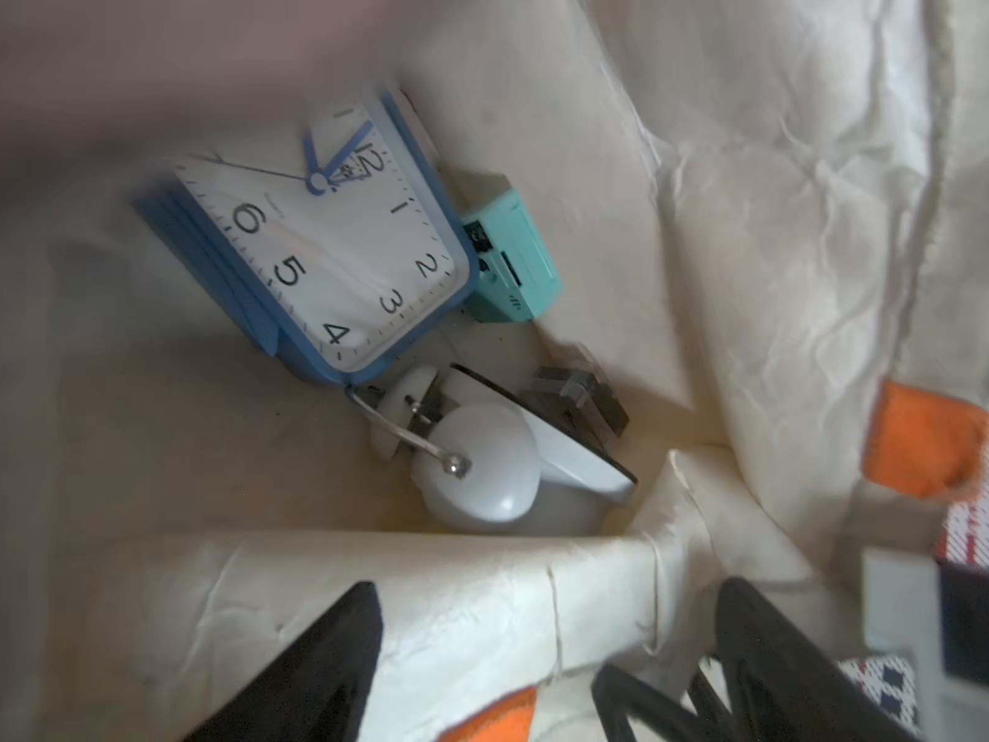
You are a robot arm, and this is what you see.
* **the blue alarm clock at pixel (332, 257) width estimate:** 4 in
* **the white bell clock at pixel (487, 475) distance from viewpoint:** 6 in
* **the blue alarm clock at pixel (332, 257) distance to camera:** 7 in
